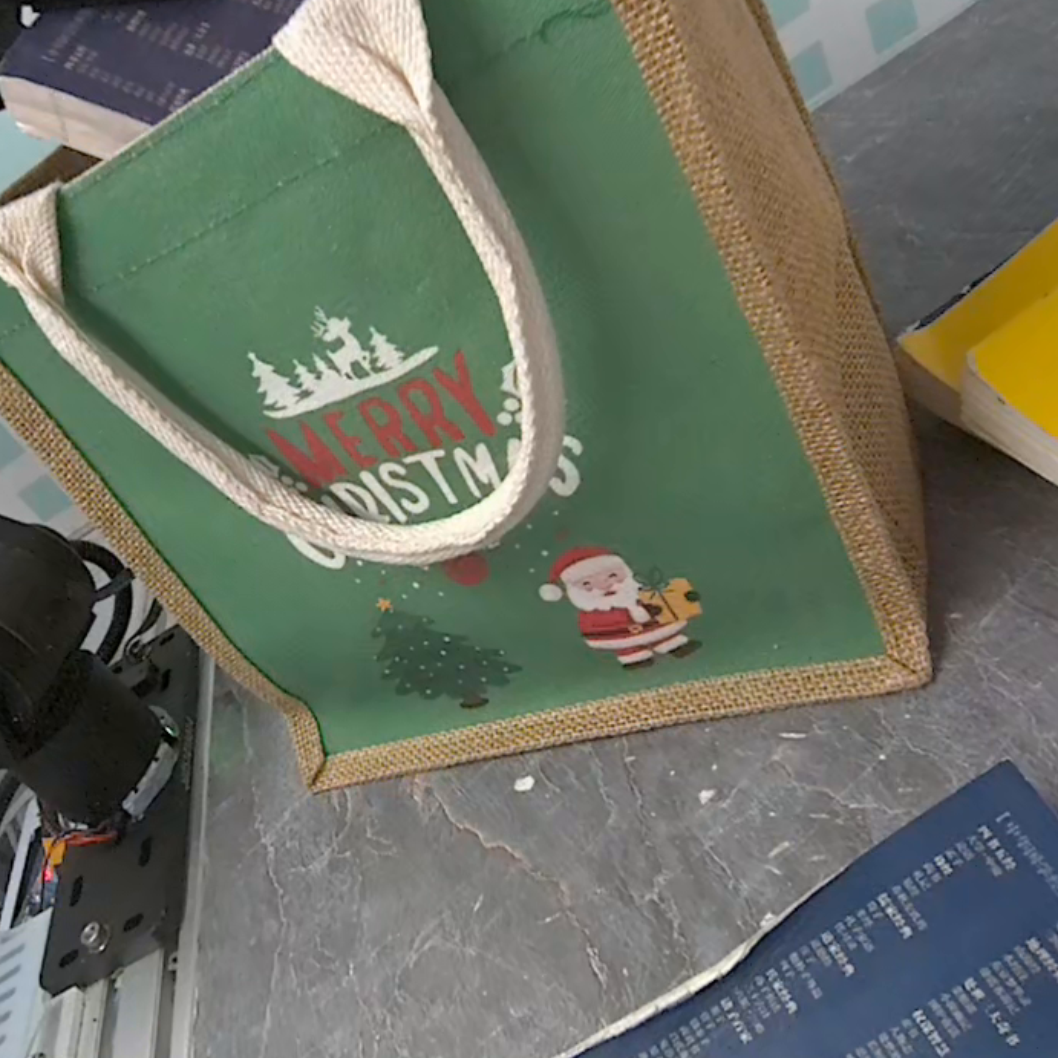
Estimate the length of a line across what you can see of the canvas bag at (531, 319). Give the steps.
True span ≈ 24.8 cm
Edges: (293, 21), (833, 697)
Span in pixels = √((833 - 293)² + (697 - 21)²) = 865 px
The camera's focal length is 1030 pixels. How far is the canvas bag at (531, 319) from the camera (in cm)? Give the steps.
Depth = focal length × true span / span in pixels = 1030 × 24.8 / 865 = 29.5 cm
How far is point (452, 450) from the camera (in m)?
0.311
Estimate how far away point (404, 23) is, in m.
0.225
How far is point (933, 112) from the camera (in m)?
0.532
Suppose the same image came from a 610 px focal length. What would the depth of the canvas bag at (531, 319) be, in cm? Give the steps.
Depth = focal length × true span / span in pixels = 610 × 24.8 / 865 = 17.5 cm
